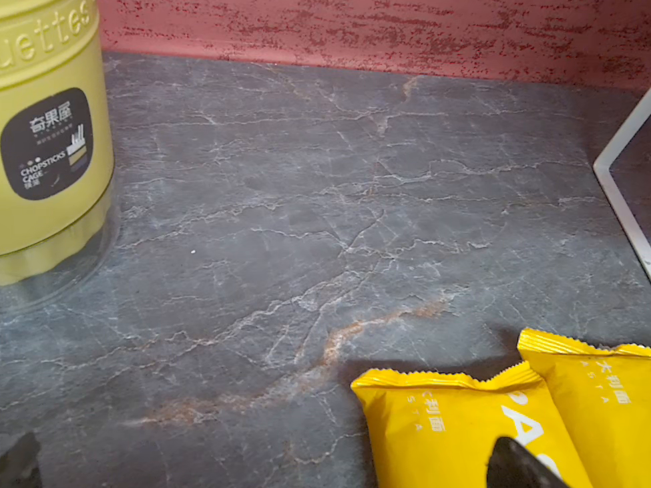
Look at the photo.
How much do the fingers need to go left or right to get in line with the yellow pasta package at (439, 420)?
Probably 6.9 centimeters to the right.

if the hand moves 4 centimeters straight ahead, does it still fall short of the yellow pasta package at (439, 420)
Yes.

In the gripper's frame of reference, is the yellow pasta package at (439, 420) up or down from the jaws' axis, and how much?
Move the gripper 6.3 centimeters down.

